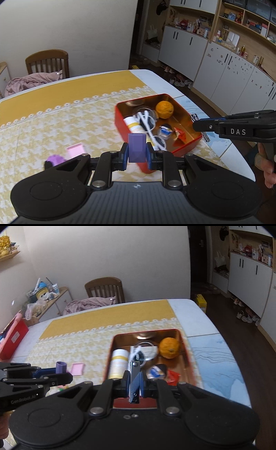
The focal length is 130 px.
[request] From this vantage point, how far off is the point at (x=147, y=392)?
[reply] 9.3 centimeters
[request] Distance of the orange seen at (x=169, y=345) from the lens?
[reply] 30.2 centimeters
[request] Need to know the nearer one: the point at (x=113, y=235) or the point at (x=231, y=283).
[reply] The point at (x=113, y=235)
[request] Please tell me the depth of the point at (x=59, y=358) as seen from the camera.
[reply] 41.5 centimeters
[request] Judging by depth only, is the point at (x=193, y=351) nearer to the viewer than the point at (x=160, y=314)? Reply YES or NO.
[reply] YES
